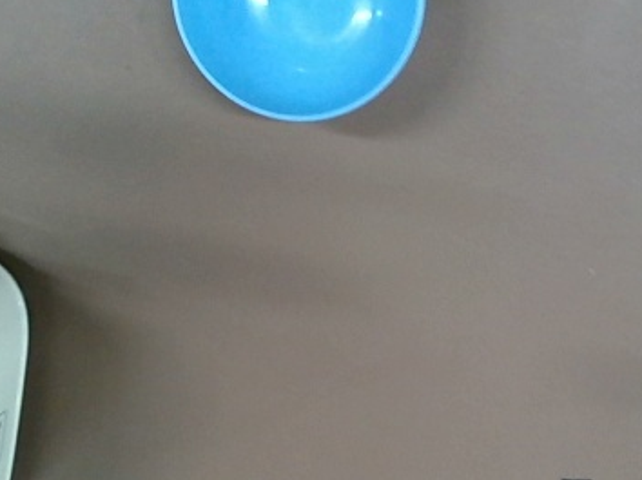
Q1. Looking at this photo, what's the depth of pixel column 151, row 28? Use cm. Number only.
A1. 44.5

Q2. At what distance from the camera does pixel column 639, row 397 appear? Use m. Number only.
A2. 0.453

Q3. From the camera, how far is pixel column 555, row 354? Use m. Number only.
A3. 0.454

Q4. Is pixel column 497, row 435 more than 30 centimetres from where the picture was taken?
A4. Yes.

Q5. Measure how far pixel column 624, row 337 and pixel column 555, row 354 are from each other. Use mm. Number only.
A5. 46

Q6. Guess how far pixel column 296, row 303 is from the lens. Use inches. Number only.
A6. 18.6

